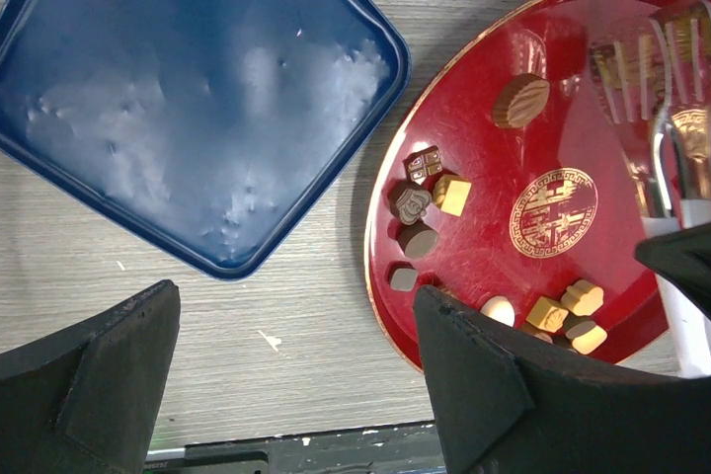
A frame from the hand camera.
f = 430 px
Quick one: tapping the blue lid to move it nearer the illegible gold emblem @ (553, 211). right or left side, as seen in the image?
Left
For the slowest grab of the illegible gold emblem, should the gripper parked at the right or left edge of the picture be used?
Left
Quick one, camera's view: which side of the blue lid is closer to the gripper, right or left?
Right
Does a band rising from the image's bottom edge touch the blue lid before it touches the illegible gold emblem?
No
